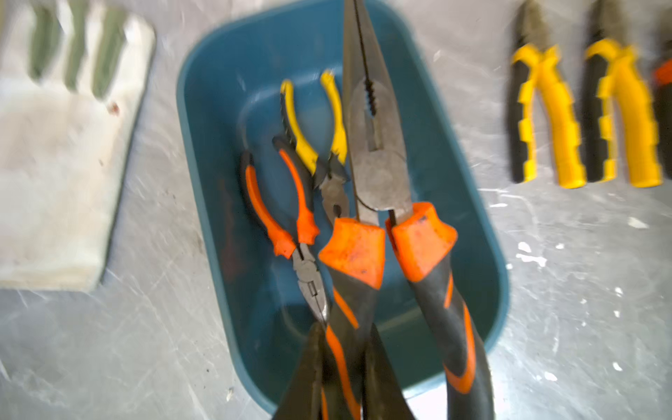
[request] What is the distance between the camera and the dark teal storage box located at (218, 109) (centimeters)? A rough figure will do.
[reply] ~19 cm
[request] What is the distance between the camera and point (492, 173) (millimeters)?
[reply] ~212 mm
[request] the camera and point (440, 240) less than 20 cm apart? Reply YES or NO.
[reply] YES
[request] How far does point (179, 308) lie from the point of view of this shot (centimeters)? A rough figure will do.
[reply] ~20 cm
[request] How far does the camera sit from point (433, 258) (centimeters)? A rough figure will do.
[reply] ~7 cm
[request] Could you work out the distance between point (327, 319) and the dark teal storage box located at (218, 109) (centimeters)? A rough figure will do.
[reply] ~18 cm
